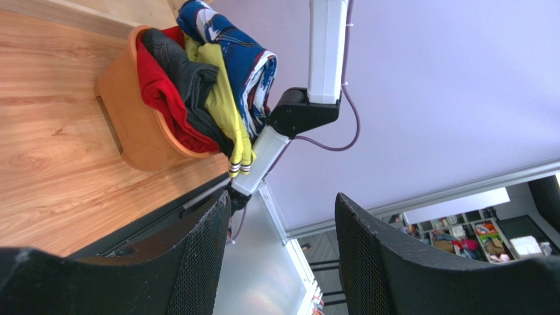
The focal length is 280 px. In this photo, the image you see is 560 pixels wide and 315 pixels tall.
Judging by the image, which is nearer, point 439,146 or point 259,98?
point 259,98

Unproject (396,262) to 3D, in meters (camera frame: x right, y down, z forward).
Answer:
(0.027, 0.024, 0.067)

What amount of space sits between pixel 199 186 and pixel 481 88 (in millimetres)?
767

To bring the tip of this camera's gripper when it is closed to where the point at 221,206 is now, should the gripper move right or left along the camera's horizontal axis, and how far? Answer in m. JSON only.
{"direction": "left", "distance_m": 0.027}

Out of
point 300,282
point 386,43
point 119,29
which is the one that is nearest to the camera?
point 119,29

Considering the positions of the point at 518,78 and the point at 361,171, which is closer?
the point at 518,78

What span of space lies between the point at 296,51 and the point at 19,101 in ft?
2.133

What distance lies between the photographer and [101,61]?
0.625 meters

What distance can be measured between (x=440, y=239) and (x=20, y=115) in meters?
6.243

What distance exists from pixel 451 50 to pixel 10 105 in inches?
36.40

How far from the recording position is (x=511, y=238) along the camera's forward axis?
15.379 ft

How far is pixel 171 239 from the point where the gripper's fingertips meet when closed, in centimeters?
7.2

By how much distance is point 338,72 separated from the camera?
0.393m

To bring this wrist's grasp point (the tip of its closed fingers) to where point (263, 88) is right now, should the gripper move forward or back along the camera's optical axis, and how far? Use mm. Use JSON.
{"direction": "forward", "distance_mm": 350}

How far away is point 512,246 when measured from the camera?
4.502m

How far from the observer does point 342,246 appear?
0.124 meters

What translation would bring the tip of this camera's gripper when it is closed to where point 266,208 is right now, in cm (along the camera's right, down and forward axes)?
(-6.0, 15.0, 84.1)

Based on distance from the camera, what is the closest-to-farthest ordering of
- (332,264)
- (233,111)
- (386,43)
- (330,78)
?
1. (330,78)
2. (233,111)
3. (386,43)
4. (332,264)

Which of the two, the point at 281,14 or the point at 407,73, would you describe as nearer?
the point at 407,73

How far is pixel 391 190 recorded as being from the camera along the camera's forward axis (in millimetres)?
865

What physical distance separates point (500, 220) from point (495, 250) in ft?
2.637

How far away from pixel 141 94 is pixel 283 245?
0.720 meters

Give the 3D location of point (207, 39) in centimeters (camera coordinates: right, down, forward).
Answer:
(-13.2, -20.9, 48.6)

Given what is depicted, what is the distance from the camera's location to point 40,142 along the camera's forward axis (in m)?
0.474

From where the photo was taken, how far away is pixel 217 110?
492mm

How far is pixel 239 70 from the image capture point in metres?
0.466

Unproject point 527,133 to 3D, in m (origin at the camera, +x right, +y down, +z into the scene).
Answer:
(0.610, -0.068, 0.704)
